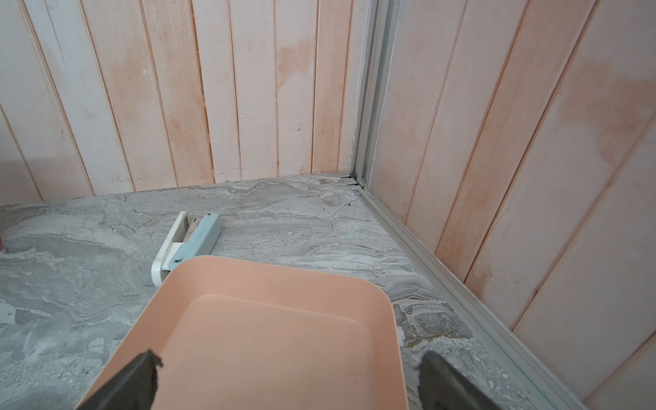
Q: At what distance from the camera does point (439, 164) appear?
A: Depth: 0.379 m.
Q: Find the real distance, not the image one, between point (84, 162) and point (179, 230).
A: About 0.248 m.
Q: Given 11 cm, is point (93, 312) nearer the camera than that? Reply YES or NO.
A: NO
